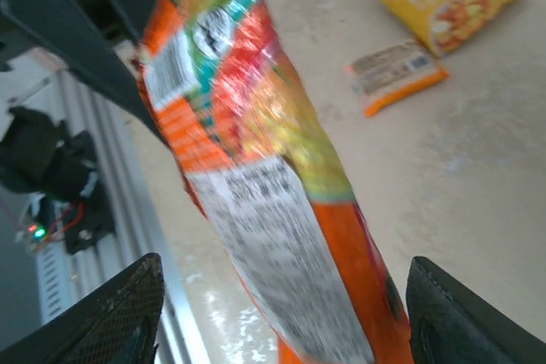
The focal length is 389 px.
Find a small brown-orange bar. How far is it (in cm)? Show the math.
Position in the image: (398, 73)
Opposite edges: (357, 92), (430, 55)
Span in the image = √((430 - 357)² + (92 - 55)²) = 82 px
True span ≈ 9.3 cm
Distance = focal length × true span / span in the image = 389 × 9.3 / 82 = 44.1 cm
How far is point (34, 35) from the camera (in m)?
0.12
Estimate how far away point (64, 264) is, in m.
0.49
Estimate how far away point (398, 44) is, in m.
0.46
